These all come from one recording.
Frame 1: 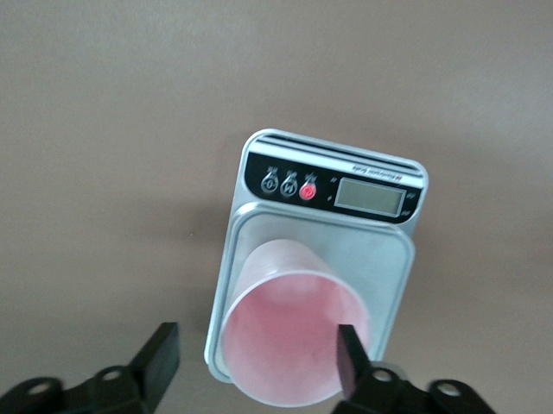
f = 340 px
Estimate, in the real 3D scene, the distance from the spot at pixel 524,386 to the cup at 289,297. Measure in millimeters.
295mm
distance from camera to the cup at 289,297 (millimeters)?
263mm
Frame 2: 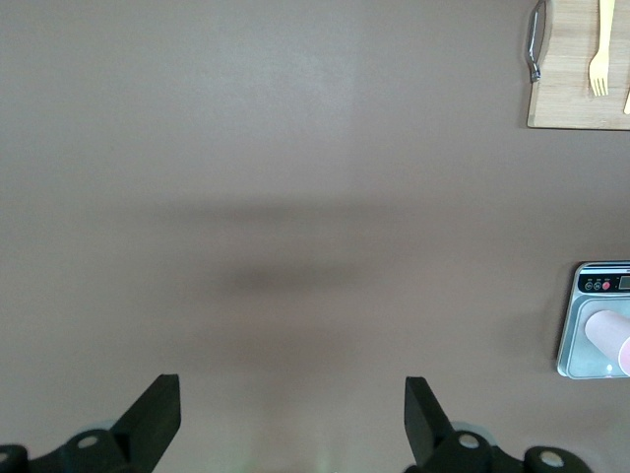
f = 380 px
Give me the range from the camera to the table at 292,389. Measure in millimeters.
619mm
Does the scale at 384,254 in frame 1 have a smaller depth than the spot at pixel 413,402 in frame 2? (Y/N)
N
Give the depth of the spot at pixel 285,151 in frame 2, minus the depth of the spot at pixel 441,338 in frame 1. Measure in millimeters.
192mm
